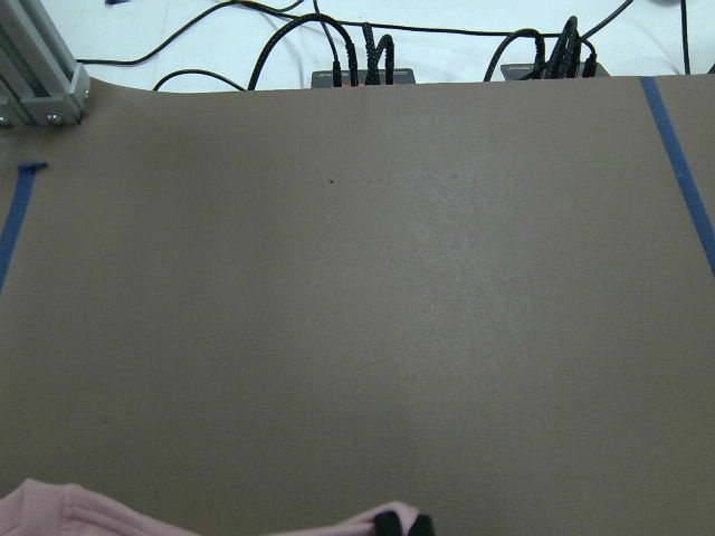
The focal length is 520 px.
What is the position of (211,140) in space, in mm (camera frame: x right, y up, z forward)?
(-93, 80, 327)

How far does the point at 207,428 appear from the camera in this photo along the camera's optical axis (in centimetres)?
24.4

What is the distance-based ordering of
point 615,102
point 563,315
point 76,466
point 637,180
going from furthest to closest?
point 615,102, point 637,180, point 563,315, point 76,466

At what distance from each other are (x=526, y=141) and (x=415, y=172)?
76 mm

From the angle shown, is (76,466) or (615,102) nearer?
(76,466)

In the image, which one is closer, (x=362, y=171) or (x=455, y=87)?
(x=362, y=171)

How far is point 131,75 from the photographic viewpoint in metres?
0.49

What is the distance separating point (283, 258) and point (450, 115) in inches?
5.78

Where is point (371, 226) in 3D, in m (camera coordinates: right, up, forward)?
(0.007, 0.023, 0.297)

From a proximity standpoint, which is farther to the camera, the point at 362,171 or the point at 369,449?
the point at 362,171

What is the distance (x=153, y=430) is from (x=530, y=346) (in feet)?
0.62

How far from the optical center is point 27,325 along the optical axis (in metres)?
0.27

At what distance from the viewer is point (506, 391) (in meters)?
0.25

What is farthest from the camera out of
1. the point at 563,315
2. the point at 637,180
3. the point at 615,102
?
the point at 615,102

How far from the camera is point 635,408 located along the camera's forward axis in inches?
9.79

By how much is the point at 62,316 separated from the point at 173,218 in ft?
0.26

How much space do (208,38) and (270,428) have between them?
0.42 metres

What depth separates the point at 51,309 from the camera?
10.72 inches

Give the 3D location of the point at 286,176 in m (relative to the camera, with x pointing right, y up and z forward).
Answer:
(-0.044, 0.054, 0.313)

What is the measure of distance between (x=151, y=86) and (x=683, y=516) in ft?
1.68

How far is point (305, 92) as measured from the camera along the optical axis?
346mm

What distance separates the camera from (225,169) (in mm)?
316

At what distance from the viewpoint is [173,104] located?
0.34 metres
